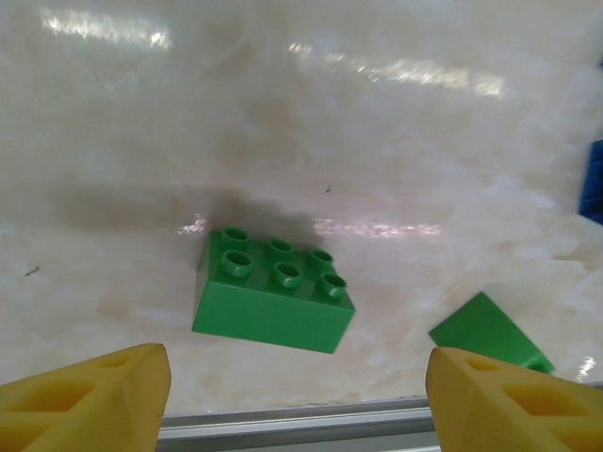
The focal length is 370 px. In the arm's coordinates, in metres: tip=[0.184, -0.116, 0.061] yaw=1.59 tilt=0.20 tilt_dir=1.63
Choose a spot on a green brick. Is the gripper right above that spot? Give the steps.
Green brick: pixel (274, 296)
Going straight down, the gripper lands at: (284, 312)
Error right in the image ≈ -0.003 m
Error up in the image ≈ 0.007 m
Image right, in the arm's axes = (cos(yaw), sin(yaw)) = (cos(1.59), sin(1.59)) = (-0.019, 1.000)
Image up, in the arm's axes = (-sin(yaw), cos(yaw)) = (-1.000, -0.019)
Move = error right × image right + error up × image up = -0.003 × (-0.019, 1.000) + 0.007 × (-1.000, -0.019) = (-0.007, -0.003) m
Target = tip + move = (0.184, -0.116) + (-0.007, -0.003) = (0.177, -0.119) m
Length of the move = √((-0.007)² + (-0.003)²) = 0.008 m
Lined up (within 0.02 m)? 0.008 < 0.02, so yes
